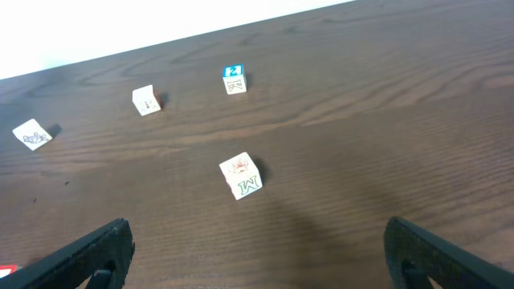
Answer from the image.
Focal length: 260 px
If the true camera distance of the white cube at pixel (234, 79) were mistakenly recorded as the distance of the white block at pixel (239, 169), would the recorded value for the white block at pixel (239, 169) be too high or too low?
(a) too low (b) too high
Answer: b
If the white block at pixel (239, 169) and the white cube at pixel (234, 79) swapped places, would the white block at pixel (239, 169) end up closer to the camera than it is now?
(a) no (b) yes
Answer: a
